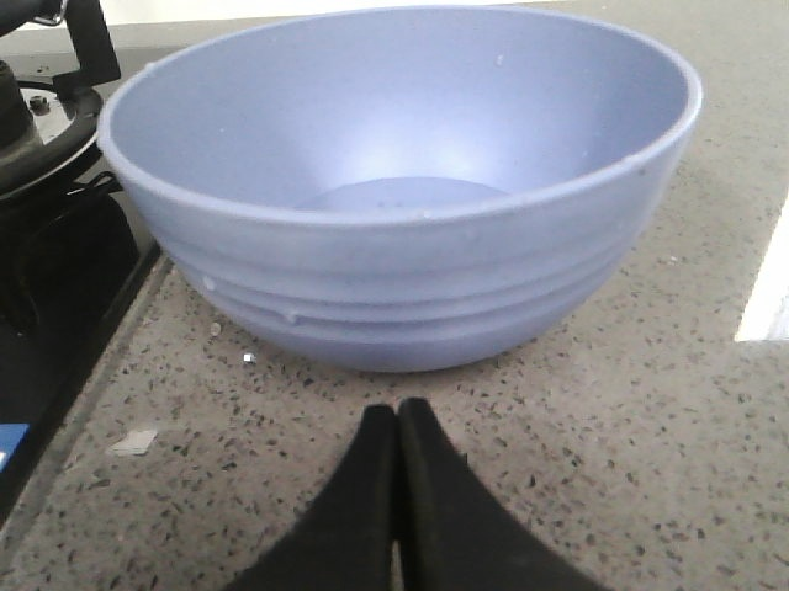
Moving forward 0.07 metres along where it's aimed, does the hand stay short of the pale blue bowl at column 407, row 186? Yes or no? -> Yes.
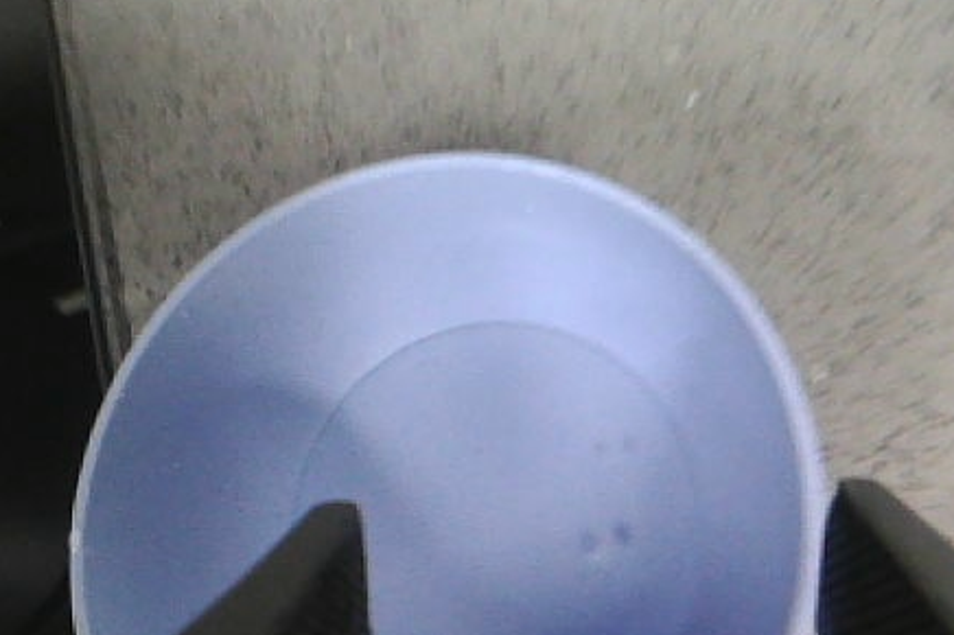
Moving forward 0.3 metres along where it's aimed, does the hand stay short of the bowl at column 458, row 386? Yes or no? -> No.
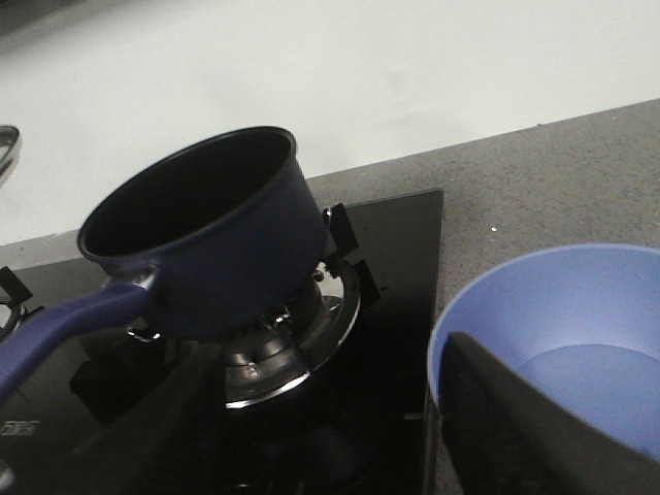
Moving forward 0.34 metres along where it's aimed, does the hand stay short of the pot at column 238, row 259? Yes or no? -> No.
